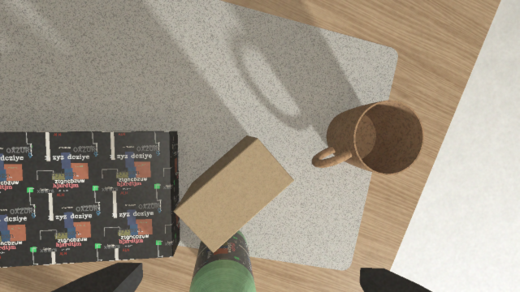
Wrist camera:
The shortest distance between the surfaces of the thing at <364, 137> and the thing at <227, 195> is 4 cm.
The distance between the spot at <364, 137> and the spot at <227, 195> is 24 cm.
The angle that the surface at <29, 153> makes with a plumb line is 90°.
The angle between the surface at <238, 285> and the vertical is 31°.
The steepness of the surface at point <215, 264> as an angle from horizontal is 90°.
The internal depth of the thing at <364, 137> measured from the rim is 9 cm.
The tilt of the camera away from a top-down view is 8°.
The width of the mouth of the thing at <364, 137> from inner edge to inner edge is 8 cm.
